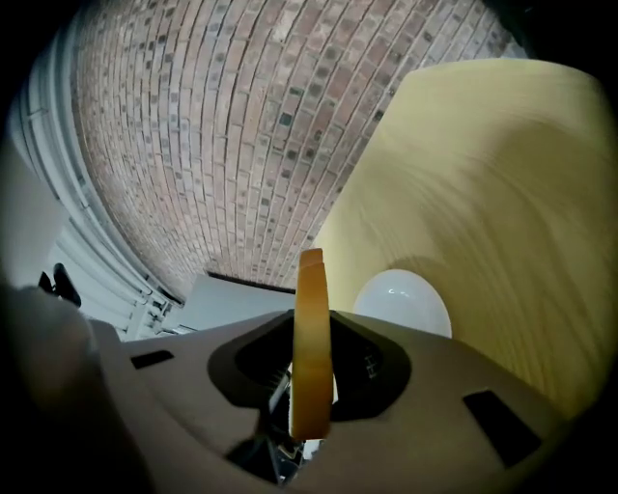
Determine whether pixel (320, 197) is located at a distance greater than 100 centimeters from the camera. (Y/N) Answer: N
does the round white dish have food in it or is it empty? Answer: looks empty
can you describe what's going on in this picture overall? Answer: it's a wide, fisheye-style view from a gripper over a light yellow wood-look surface with a round white dish on it. the gripper's body fills the bottom, with an orange-yellow piece sticking up in the middle. a brick surface curves across the top left, with some pale fixtures along the left side.
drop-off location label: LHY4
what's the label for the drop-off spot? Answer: LHY4
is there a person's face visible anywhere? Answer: no, there's no face in view.
